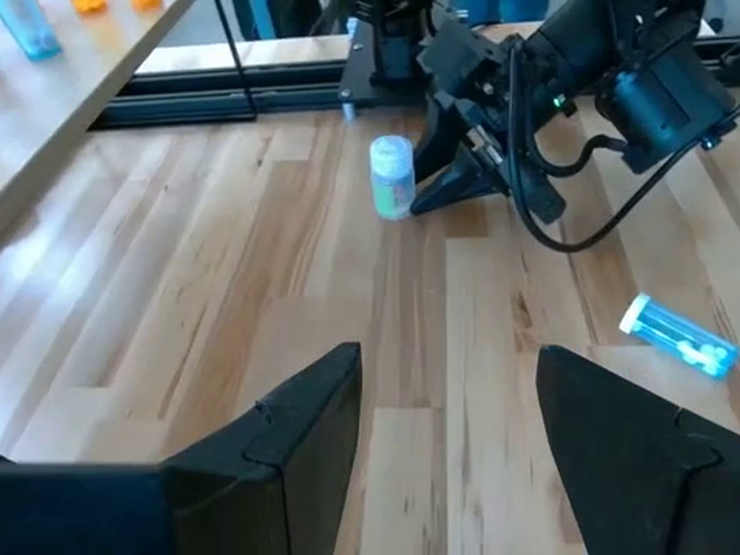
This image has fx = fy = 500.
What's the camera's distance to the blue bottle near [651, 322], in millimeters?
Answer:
300 mm
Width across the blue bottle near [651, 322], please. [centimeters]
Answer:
2.3 cm
